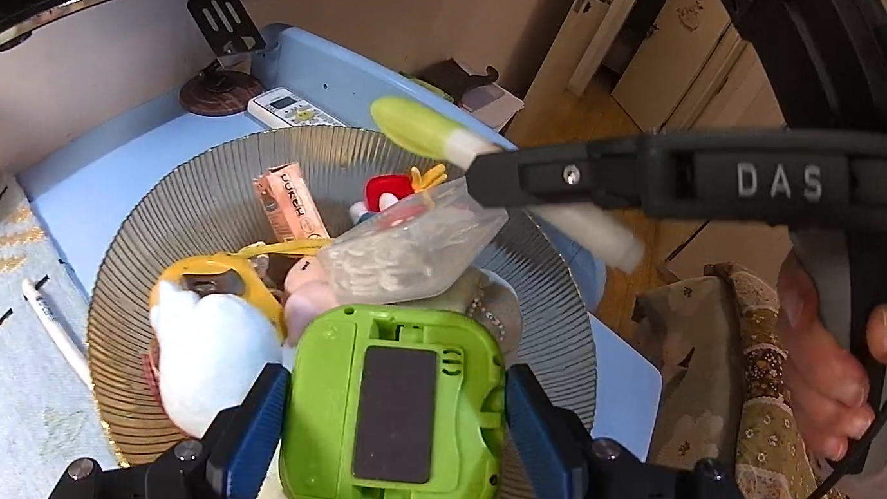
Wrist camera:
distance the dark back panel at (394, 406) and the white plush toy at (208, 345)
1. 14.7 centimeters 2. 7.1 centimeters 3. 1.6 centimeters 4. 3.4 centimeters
2. 7.1 centimeters
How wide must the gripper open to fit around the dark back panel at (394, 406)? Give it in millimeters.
20 millimeters
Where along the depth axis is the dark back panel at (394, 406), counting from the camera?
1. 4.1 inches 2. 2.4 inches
1. 4.1 inches
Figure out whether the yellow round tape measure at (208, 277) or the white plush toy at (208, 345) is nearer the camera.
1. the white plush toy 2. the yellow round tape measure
1. the white plush toy
